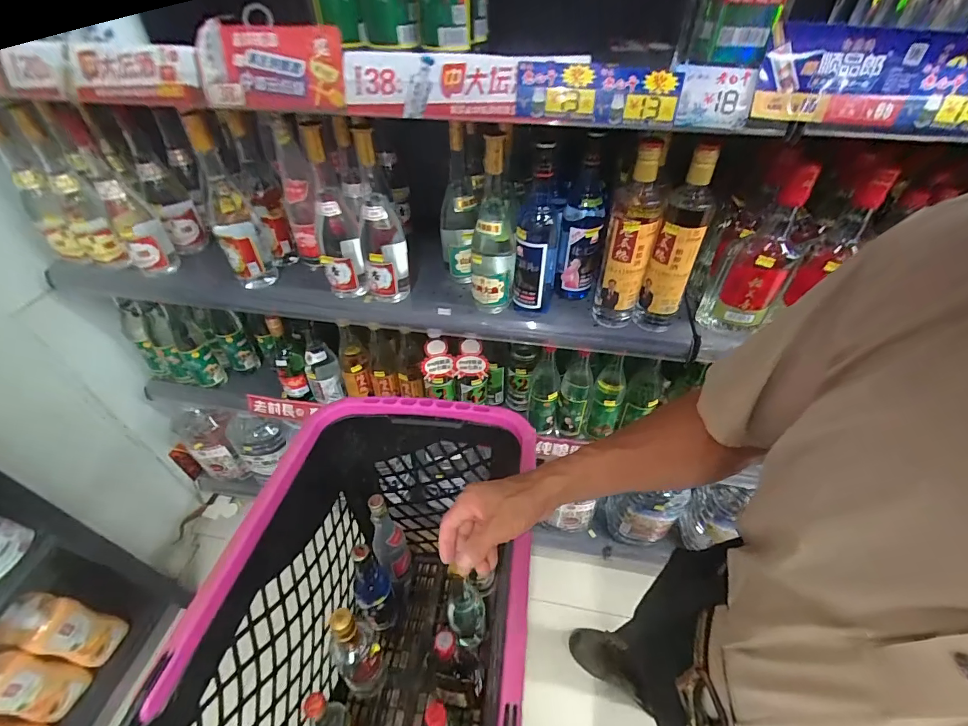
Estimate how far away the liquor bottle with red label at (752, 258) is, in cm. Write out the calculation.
Opposite edges: (813, 162), (718, 330)
True span ≈ 27.2 cm
Span in pixels = √((813 - 718)² + (330 - 162)²) = 193 px
Focal length ≈ 430 px
Depth = focal length · true span / span in pixels = 430 · 27.2 / 193 = 60.6 cm
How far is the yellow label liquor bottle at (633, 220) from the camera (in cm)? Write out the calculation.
Opposite edges: (655, 136), (608, 327)
True span ≈ 28.3 cm
Span in pixels = √((655 - 608)² + (327 - 136)²) = 197 px
Depth = focal length · true span / span in pixels = 430 · 28.3 / 197 = 61.8 cm
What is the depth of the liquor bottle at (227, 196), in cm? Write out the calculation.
Opposite edges: (180, 114), (271, 285)
True span ≈ 31.6 cm
Span in pixels = √((271 - 180)² + (285 - 114)²) = 194 px
Depth = focal length · true span / span in pixels = 430 · 31.6 / 194 = 70.0 cm
